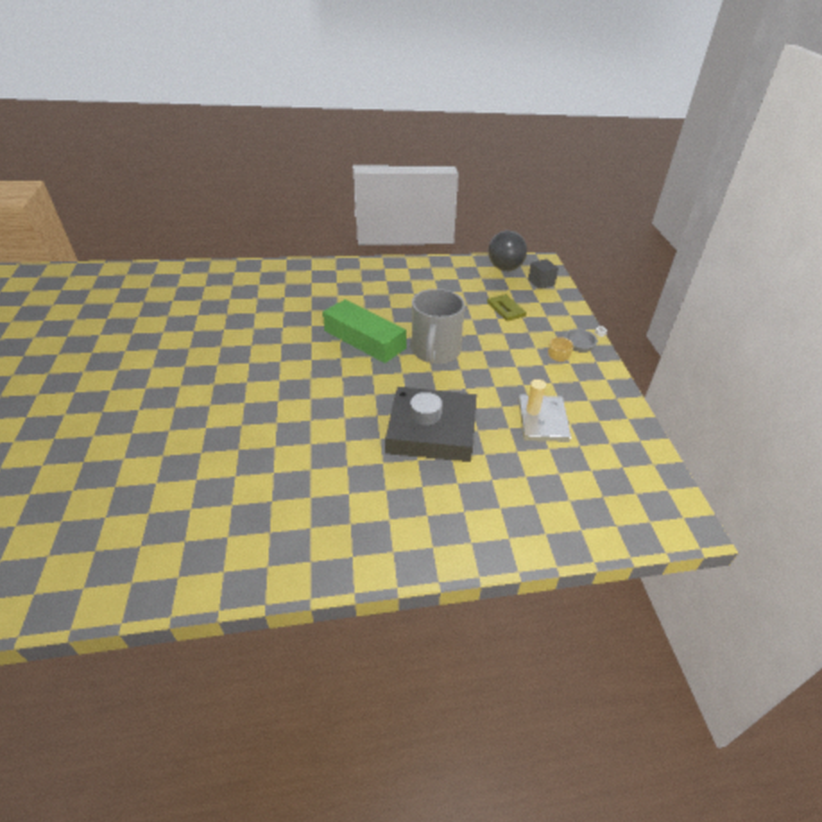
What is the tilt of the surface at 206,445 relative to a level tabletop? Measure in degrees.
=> 0
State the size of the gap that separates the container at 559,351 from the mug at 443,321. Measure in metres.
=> 0.138
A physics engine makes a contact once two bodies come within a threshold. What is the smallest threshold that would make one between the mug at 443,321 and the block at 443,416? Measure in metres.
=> 0.059
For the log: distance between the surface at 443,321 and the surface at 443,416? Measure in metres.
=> 0.155
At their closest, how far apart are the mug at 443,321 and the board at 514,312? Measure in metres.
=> 0.106
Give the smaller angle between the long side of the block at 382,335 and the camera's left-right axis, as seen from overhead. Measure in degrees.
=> 40
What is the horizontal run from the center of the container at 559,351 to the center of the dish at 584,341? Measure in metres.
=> 0.050
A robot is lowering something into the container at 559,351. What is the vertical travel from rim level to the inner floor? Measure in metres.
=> 0.019
